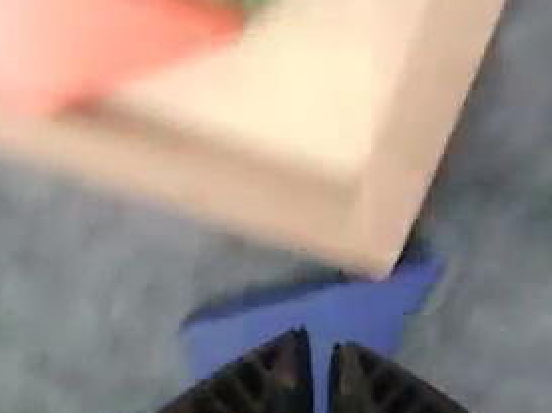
Input: What's the depth to point (416,273)?
A: 45.6 centimeters
B: 9.1 centimeters
C: 26.7 centimeters
D: 15.6 centimeters
Output: D
Input: So how much further back is point (526,405) than point (494,5), then?
A: 1.9 centimeters
B: 3.7 centimeters
Output: B
Input: How far is it from point (526,405) over to point (161,397)?
A: 15.1 centimeters
B: 7.1 centimeters
C: 3.3 centimeters
D: 32.2 centimeters
Output: B
